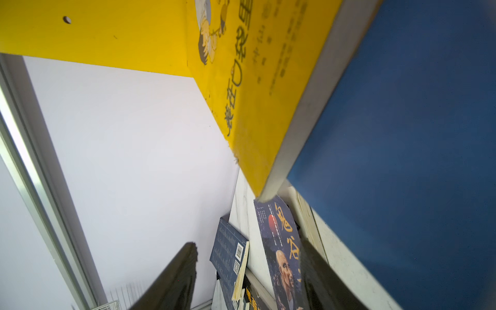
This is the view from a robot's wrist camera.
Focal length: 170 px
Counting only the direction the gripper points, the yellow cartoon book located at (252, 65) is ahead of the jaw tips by 35 mm.
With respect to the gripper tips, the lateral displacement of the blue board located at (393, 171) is 45 mm right.
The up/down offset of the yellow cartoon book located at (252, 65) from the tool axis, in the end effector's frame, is 84 mm up.
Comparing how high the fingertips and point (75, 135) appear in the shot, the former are lower.
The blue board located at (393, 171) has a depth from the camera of 52 mm.
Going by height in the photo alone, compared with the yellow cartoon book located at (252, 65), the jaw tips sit lower.
